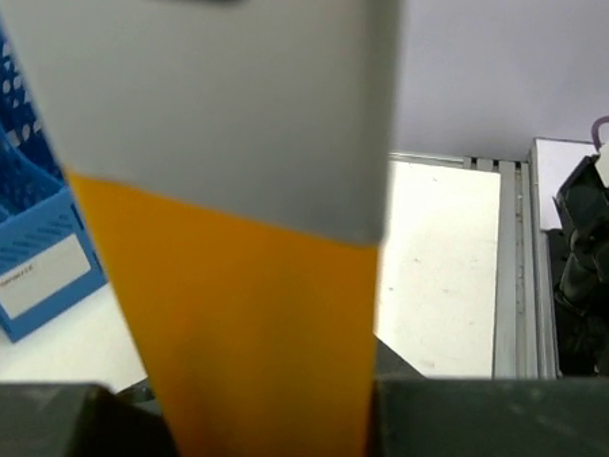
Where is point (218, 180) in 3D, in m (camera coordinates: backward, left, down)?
(-0.048, 0.008, -0.004)

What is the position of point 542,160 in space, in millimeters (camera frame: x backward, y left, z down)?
(-693, -316, -91)

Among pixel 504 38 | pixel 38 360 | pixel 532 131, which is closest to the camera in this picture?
pixel 38 360

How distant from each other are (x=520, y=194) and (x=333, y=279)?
0.68 metres

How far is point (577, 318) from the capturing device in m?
0.50

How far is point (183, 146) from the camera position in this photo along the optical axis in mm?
47

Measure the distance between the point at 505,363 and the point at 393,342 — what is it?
0.10 m

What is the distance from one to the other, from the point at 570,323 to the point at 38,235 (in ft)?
1.67

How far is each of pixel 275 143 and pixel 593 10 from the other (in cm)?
70.3

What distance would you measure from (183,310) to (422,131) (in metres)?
0.74

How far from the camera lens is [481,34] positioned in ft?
2.14

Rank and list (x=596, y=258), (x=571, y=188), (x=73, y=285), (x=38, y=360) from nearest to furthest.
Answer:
(x=596, y=258), (x=571, y=188), (x=38, y=360), (x=73, y=285)

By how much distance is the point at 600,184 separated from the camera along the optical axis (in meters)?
0.42

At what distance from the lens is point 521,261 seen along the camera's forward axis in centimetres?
57.6

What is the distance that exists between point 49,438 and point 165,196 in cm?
2.3

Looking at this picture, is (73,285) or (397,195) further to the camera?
(397,195)

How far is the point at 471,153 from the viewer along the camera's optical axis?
2.492 ft

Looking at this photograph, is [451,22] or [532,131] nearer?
[451,22]

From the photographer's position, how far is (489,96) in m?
0.70

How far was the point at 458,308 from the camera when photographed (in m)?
0.53

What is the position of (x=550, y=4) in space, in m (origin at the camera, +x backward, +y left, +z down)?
(-0.615, -0.290, -0.264)

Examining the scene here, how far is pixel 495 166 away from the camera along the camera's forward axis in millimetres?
731

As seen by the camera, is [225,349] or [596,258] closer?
[225,349]
